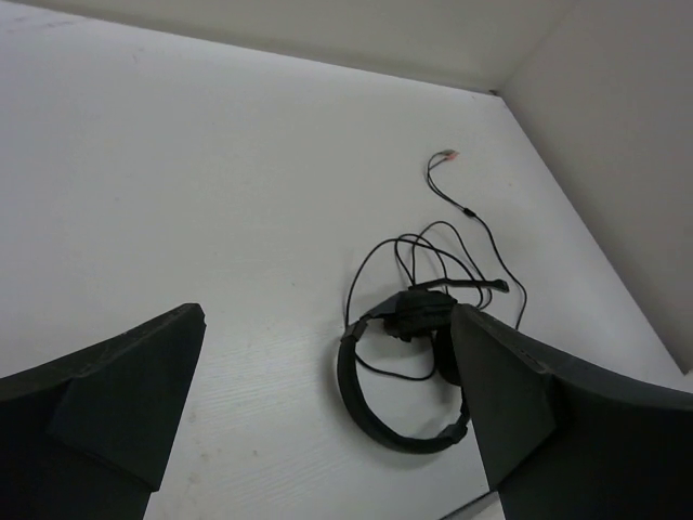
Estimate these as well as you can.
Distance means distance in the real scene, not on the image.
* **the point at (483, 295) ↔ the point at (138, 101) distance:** 20.4 in
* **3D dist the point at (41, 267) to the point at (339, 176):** 14.5 in
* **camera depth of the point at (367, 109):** 27.8 in
